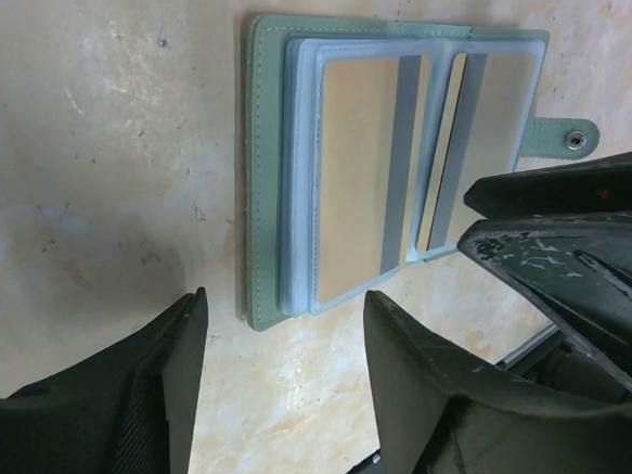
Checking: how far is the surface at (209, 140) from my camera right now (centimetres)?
13.6 cm
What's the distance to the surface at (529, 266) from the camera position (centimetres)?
15.9 cm
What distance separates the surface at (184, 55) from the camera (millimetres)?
123 mm
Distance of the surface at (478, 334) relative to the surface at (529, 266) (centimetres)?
18.0 cm
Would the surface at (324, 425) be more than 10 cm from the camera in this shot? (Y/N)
Y
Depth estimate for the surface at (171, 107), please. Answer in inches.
4.9 in
